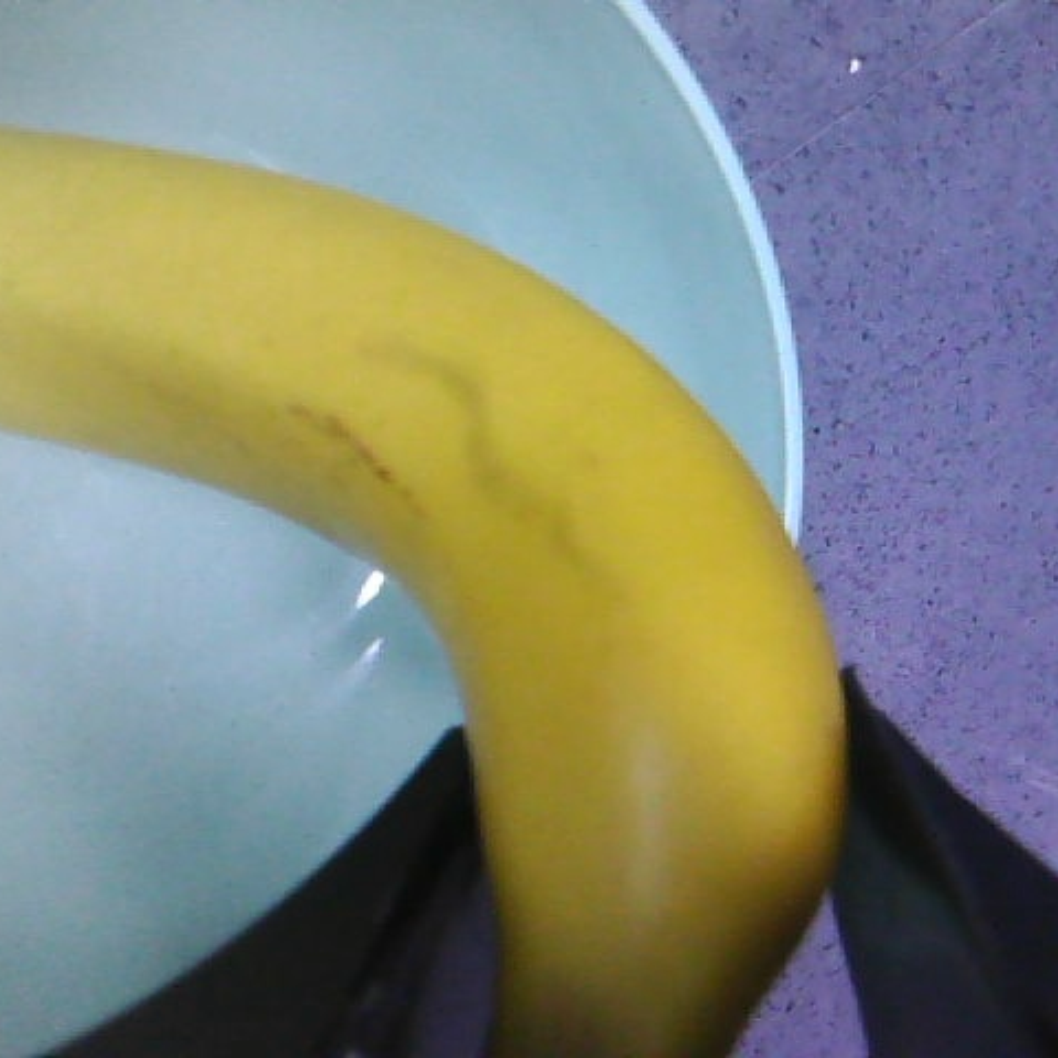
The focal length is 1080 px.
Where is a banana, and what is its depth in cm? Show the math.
Position in the image: (274, 340)
Endpoints: (96, 141), (786, 951)
Span in pixels = √((786 - 96)² + (951 - 141)²) = 1064 px
True span ≈ 11.4 cm
Distance from the camera = focal length · true span / span in pixels = 1080 · 11.4 / 1064 = 11.6 cm
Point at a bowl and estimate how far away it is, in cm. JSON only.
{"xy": [197, 693], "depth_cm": 22.1}
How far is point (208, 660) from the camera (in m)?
0.223
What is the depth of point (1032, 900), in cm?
7.7
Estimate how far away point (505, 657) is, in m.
0.100
